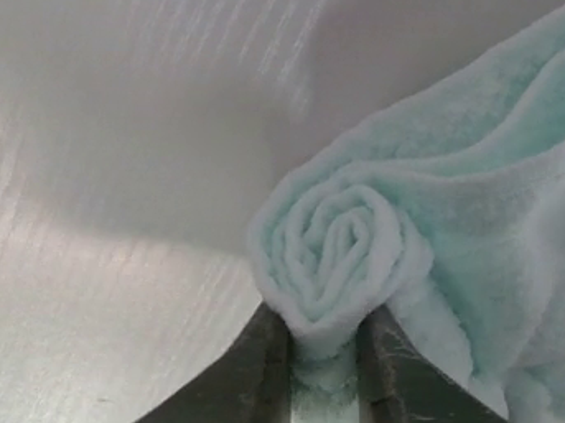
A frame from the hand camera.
Query: Work out how far the spot at x=564, y=51 is from the camera's viewpoint.
Options: 141 millimeters | 73 millimeters | 271 millimeters
Result: 141 millimeters
Query: How far does the spot at x=562, y=97 lie from the point of view of this shot?
Options: 64 millimeters | 95 millimeters | 211 millimeters | 142 millimeters
Result: 142 millimeters
Query: Of the spot at x=559, y=106 and the spot at x=56, y=28, which sits deeper in the scene?
Options: the spot at x=559, y=106 | the spot at x=56, y=28
Result: the spot at x=559, y=106
Query: Estimate the distance from the camera to the spot at x=48, y=227.
Options: 242 millimeters | 140 millimeters
Result: 140 millimeters
